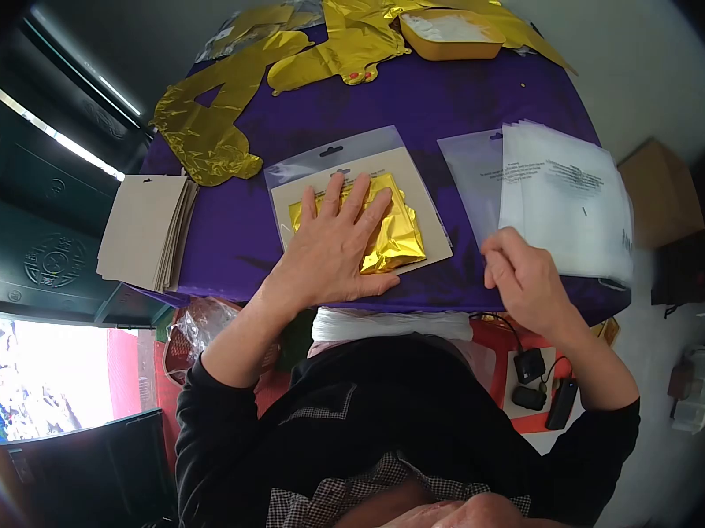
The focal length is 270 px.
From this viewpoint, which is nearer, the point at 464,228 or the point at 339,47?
the point at 464,228

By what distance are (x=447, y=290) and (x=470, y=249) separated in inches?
2.31

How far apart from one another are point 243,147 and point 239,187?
0.227 ft

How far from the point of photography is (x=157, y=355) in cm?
111.4

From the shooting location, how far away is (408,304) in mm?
315

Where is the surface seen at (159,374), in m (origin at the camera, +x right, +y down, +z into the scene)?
(-1.040, 0.589, 1.096)

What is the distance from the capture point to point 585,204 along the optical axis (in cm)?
28.5

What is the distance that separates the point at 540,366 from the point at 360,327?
0.484 m

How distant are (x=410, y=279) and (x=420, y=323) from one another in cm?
22.7

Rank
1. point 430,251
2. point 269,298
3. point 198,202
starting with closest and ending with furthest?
point 269,298
point 430,251
point 198,202

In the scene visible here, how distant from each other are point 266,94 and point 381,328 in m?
0.475

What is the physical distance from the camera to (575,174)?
29.5 centimetres

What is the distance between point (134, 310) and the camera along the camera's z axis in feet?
3.062

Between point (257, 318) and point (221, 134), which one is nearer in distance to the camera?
point (257, 318)

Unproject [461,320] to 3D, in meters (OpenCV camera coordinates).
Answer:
(0.230, 0.119, 0.534)

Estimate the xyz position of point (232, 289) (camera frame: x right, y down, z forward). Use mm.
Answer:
(-160, 34, 335)

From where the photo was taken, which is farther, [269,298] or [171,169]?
[171,169]

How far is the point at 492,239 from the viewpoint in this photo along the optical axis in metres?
0.248

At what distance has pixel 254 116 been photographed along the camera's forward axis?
1.268 ft

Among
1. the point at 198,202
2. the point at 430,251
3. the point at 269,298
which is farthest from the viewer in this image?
the point at 198,202

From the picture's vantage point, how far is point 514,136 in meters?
0.323

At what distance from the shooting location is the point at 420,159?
0.341m

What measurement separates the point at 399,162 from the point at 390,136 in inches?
1.86
